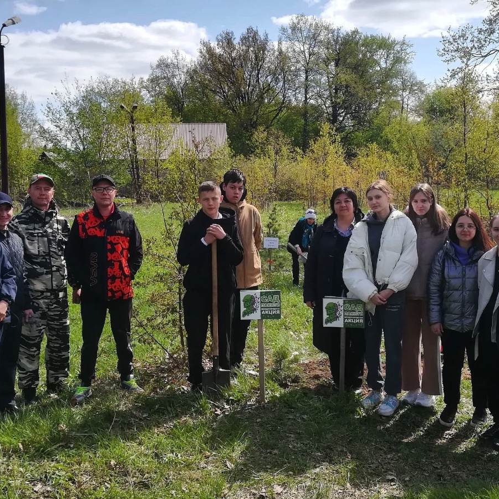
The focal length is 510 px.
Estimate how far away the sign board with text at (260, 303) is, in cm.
473.8
